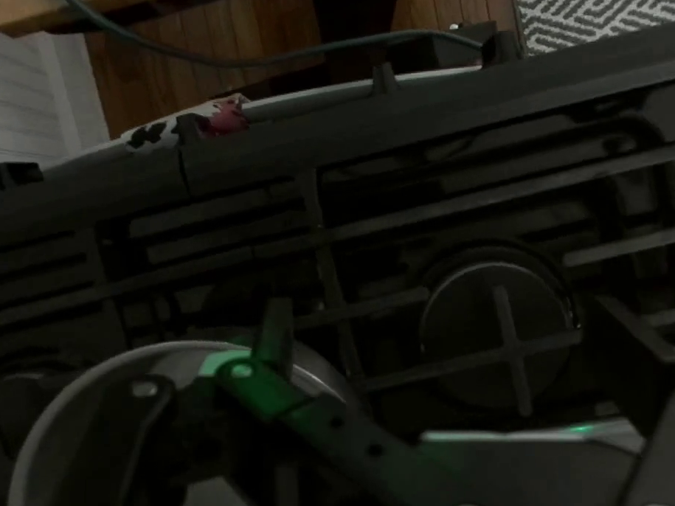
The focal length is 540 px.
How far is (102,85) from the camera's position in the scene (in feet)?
4.351

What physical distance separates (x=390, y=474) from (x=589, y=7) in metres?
1.409

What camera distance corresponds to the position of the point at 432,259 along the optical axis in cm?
40.5

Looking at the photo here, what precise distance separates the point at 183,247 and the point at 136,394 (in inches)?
11.16

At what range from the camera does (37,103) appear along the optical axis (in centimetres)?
105.5

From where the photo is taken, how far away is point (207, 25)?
50.57 inches

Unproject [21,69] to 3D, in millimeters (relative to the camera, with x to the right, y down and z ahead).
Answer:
(-598, -347, 1024)

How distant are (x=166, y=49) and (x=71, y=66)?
3.004ft

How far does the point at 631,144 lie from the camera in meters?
0.366

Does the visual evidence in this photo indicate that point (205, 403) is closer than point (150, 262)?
Yes

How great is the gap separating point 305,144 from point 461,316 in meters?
0.167

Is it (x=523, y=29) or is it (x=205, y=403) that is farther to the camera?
(x=523, y=29)

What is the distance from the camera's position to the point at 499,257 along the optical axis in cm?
39.6

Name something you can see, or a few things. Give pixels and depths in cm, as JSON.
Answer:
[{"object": "burner", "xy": [463, 319], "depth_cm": 39.2}]

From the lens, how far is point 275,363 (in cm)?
12.5

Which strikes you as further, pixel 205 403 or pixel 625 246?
pixel 625 246

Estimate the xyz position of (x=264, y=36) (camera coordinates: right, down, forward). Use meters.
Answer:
(-0.173, -0.513, 1.281)

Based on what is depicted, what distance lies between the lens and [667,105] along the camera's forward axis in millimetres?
358
